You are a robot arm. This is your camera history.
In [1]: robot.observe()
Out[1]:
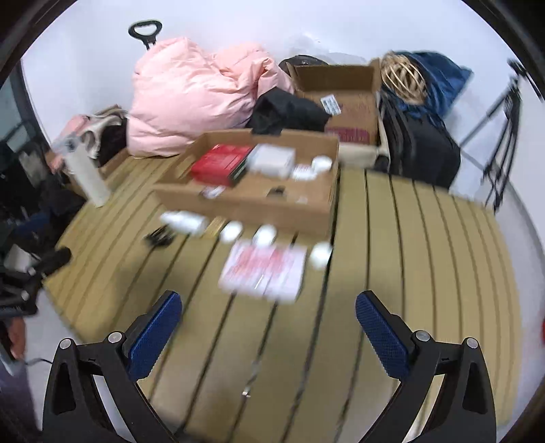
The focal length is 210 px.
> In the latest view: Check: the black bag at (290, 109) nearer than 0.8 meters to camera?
yes
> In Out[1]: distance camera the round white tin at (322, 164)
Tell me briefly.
Close to 0.391 meters.
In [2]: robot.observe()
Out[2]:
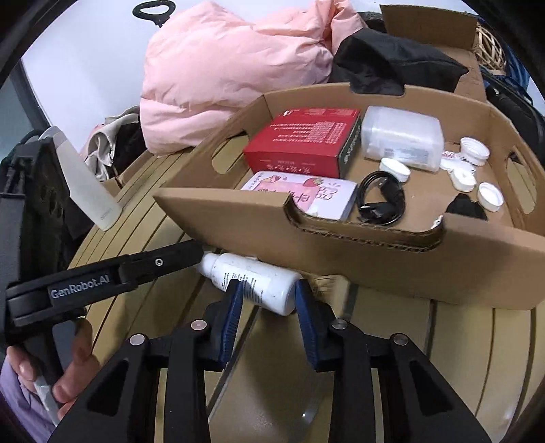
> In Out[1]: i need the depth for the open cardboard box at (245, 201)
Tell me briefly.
It's 0.283 meters away.
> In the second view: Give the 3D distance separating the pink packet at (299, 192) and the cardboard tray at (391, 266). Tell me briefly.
Looks like 0.096 meters.
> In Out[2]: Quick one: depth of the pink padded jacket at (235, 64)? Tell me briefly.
Close to 0.210 meters.
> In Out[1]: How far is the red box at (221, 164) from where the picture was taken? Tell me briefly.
Maybe 0.390 meters.
